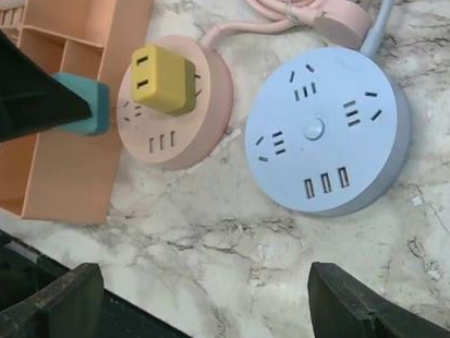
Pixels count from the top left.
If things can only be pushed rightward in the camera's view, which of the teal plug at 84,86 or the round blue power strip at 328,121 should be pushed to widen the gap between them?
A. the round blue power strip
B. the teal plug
A
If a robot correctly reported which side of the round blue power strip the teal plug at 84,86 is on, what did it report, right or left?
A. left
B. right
A
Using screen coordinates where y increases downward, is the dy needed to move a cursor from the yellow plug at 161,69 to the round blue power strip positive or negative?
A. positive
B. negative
A
